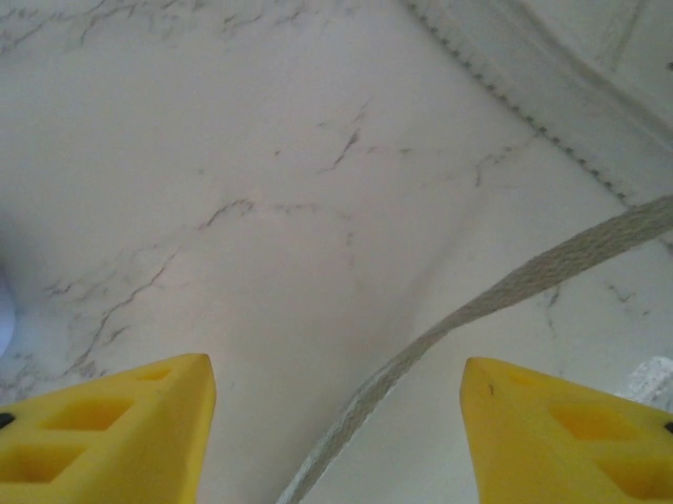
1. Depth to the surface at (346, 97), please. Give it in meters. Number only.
0.125
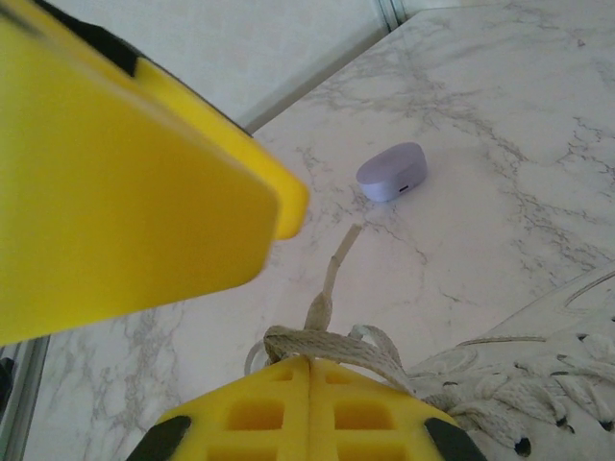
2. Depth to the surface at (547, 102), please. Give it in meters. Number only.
0.312
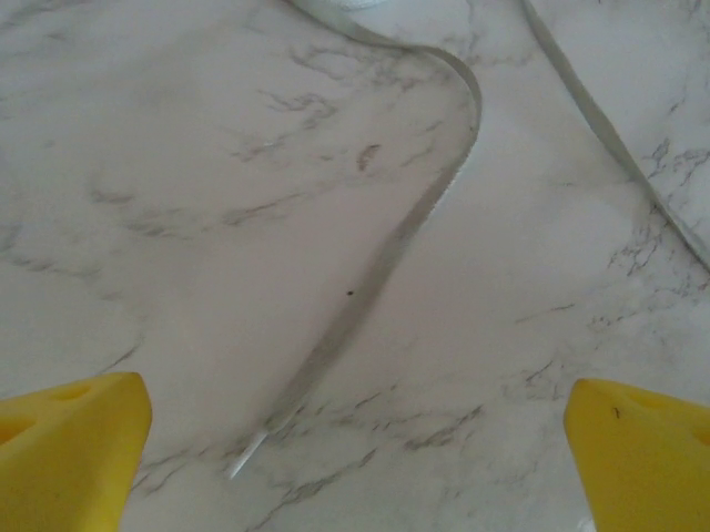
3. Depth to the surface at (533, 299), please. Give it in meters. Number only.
0.164
